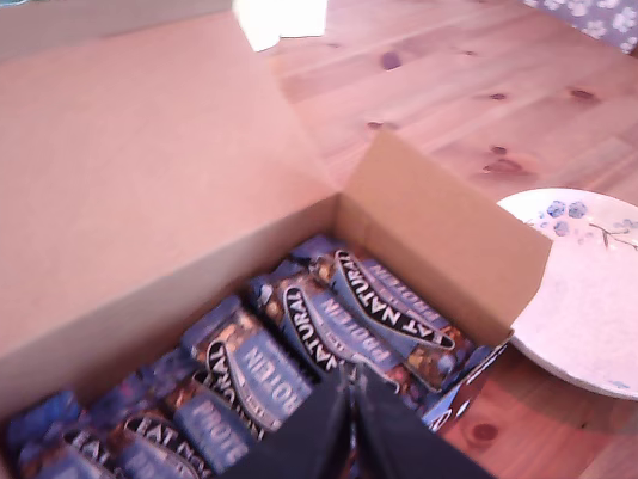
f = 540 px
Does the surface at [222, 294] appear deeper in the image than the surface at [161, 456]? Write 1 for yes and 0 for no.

1

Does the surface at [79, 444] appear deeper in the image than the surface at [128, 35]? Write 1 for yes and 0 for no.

0

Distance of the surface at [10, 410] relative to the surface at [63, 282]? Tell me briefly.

About 7.1 cm apart.

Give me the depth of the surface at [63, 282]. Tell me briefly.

27.5 cm from the camera.

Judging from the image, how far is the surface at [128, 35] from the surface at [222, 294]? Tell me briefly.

Roughly 16.6 cm.

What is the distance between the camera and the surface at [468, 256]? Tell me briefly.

Roughly 30.1 cm from the viewpoint.

